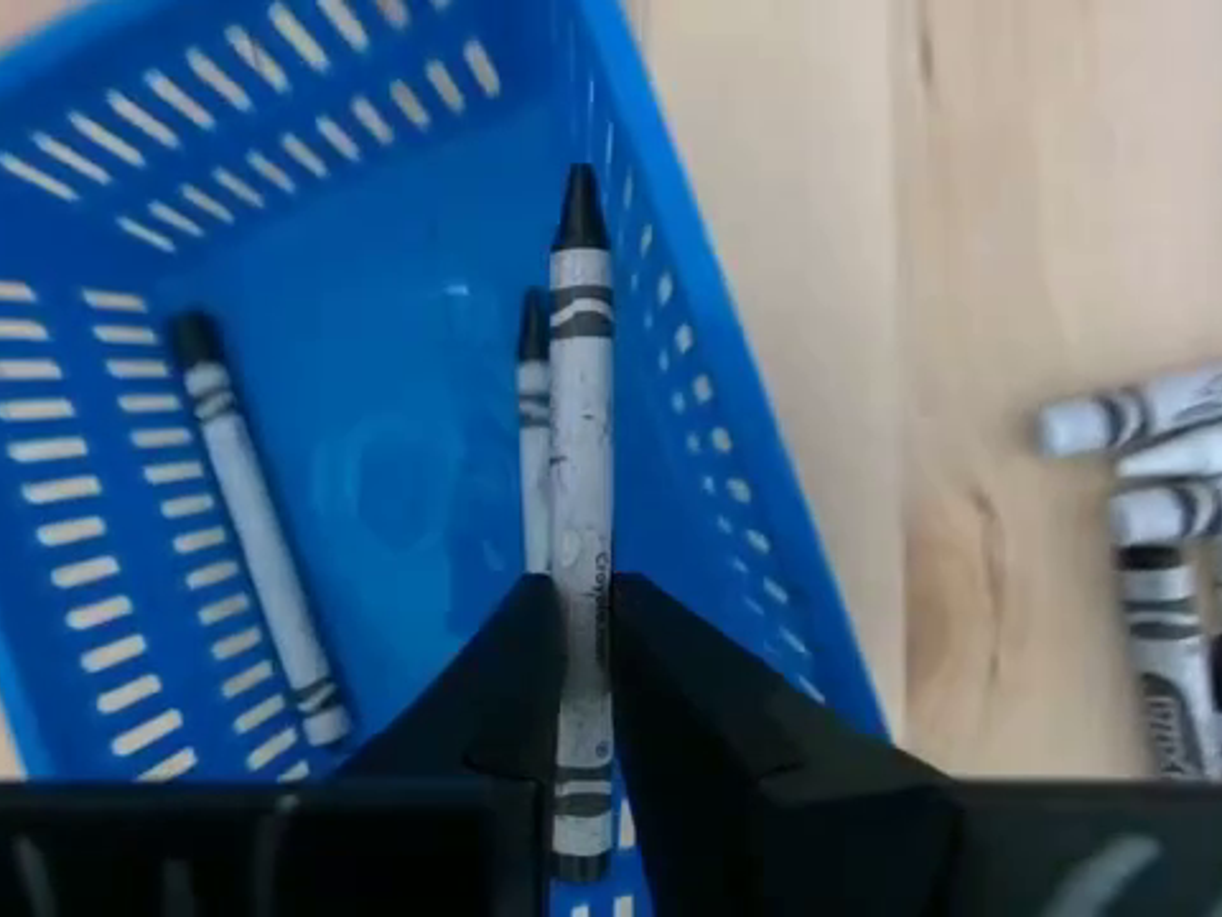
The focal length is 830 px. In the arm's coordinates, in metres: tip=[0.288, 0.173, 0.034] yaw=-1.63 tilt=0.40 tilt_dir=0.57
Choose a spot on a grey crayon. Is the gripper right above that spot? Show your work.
Grey crayon: pixel (581, 485)
Spot straight below the gripper: (632, 555)
Error right in the image ≈ -0.001 m
Error up in the image ≈ 0.016 m
Image right, in the arm's axes = (cos(yaw), sin(yaw)) = (cos(-1.63), sin(-1.63)) = (-0.059, -0.998)
Image up, in the arm's axes = (-sin(yaw), cos(yaw)) = (0.998, -0.059)
Move = error right × image right + error up × image up = -0.001 × (-0.059, -0.998) + 0.016 × (0.998, -0.059) = (0.016, 0.000) m
New position = tip + move = (0.288, 0.173) + (0.016, 0.000) = (0.304, 0.173) m
Length of the move = √(0.016² + 0.000²) = 0.016 m
Lined up (within 0.02 m)? 0.016 < 0.02, so yes
